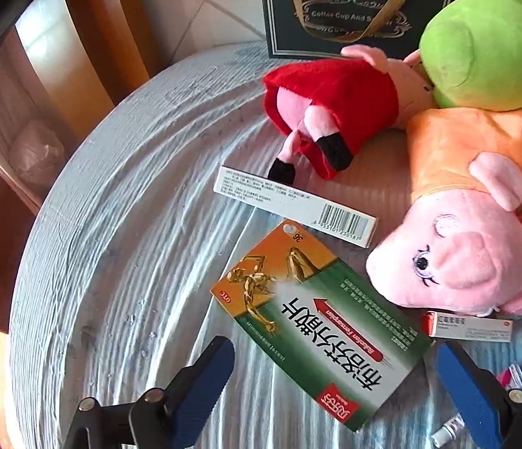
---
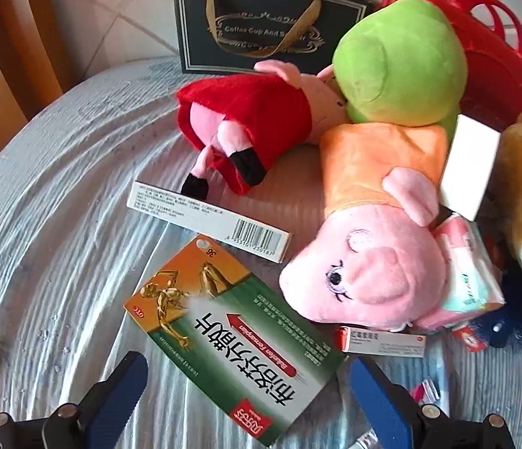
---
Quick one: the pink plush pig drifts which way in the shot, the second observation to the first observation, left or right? right
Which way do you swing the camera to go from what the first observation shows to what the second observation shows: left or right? right
